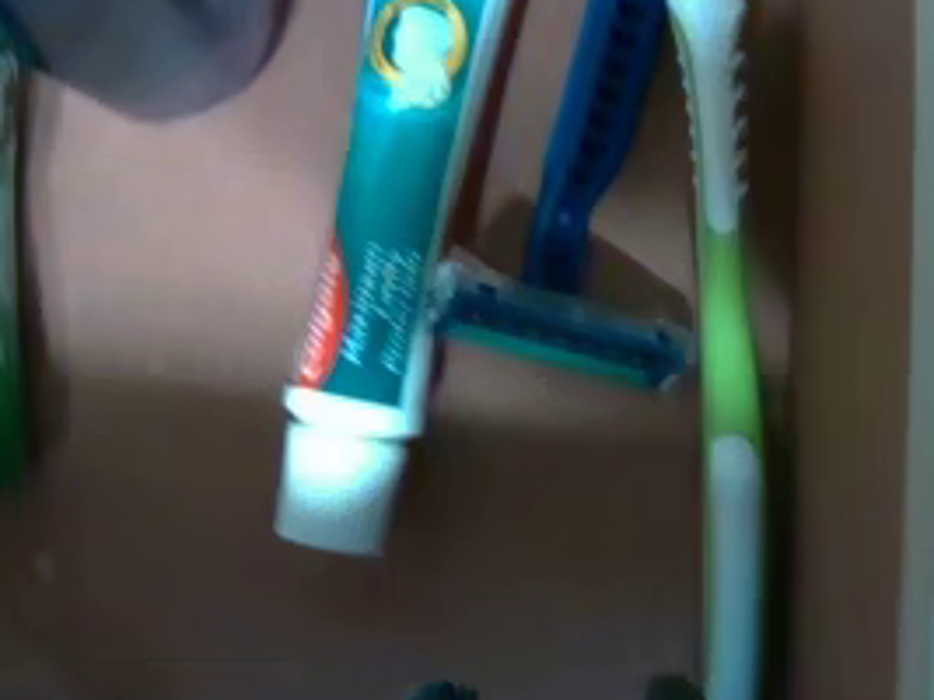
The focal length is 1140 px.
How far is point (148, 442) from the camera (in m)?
0.193
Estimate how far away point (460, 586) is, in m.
0.189
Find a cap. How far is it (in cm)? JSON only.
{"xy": [344, 470], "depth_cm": 16.9}
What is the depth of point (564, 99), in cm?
18.5
